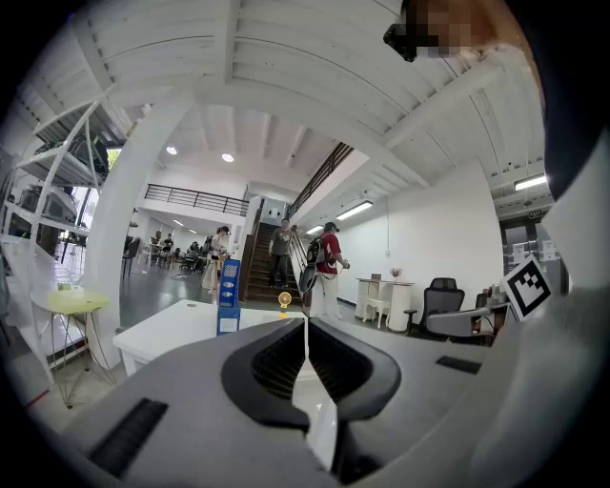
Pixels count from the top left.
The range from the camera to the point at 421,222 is 2.10 metres.
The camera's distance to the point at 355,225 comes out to 3.90 metres.
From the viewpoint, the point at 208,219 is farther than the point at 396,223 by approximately 3.29 metres.
